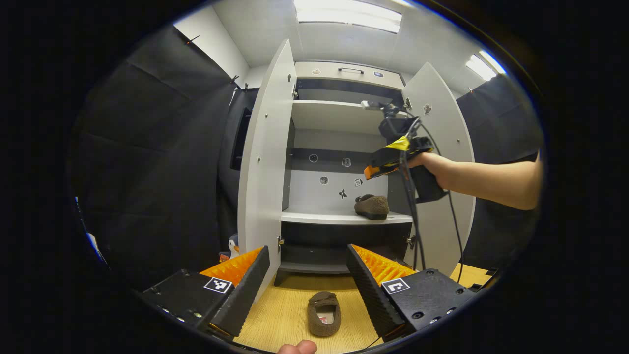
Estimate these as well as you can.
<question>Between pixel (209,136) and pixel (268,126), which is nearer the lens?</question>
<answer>Pixel (268,126)</answer>
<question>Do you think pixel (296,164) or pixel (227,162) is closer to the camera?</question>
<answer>Pixel (296,164)</answer>
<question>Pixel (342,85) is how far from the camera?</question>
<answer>59.2 cm</answer>
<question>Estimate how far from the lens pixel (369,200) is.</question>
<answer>42.7 cm</answer>
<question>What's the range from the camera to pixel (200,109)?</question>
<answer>62.2 cm</answer>
